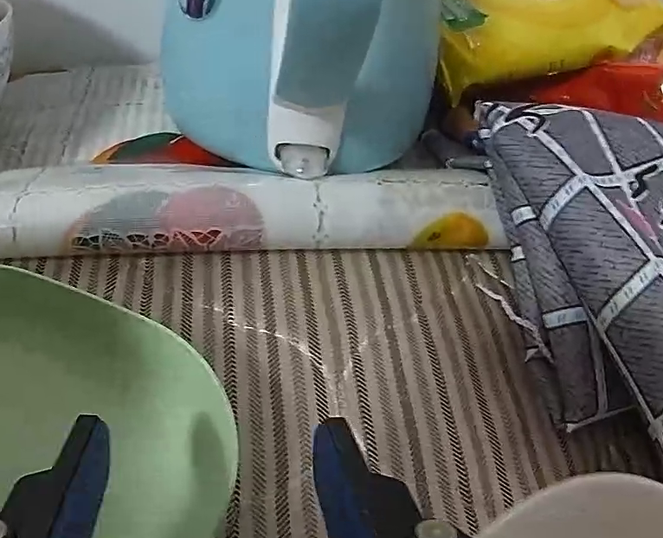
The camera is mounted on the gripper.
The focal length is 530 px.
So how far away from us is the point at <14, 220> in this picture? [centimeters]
around 18.4cm
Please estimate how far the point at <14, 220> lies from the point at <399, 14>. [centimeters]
around 18.3cm
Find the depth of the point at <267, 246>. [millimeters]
around 215mm
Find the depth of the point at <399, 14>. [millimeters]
around 212mm
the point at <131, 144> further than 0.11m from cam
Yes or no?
yes
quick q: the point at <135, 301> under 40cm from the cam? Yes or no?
yes
